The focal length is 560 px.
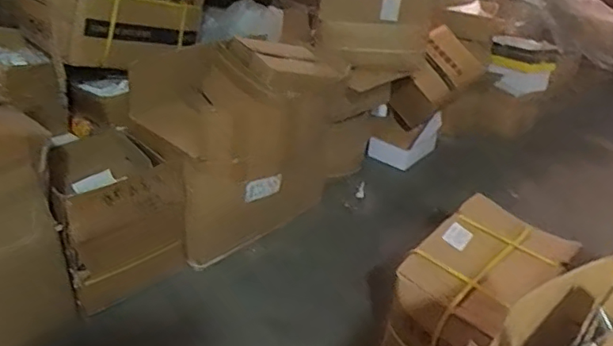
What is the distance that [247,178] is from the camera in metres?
1.693

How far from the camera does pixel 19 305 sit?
120.2 centimetres

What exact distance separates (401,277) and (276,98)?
633 mm

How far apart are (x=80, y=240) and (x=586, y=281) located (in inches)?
49.04

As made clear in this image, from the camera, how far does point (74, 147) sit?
5.259 ft

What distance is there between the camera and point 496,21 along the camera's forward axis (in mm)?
2535

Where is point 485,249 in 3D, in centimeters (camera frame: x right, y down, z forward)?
(46.5, 19.8, 144.1)

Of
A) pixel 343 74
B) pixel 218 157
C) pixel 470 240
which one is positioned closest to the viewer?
pixel 470 240

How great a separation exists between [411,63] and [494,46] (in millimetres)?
853

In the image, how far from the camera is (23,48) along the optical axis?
166.7 centimetres

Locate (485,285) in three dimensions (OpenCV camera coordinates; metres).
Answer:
(0.430, 0.269, 1.332)

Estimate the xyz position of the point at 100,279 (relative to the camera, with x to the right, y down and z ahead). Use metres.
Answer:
(-0.576, 0.297, 1.551)

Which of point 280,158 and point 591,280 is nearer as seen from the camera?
point 591,280

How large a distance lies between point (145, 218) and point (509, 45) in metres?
1.861

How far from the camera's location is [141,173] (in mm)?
1634

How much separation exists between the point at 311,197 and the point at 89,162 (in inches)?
27.44

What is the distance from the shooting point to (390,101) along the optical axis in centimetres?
240.4

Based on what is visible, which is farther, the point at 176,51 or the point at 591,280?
the point at 176,51

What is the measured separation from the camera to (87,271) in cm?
150.9

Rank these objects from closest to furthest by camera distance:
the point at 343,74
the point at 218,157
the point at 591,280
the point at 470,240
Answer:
1. the point at 591,280
2. the point at 470,240
3. the point at 218,157
4. the point at 343,74

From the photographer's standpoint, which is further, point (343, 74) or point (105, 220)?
point (343, 74)

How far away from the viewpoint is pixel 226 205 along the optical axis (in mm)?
1710

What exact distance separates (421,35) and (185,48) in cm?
82.8
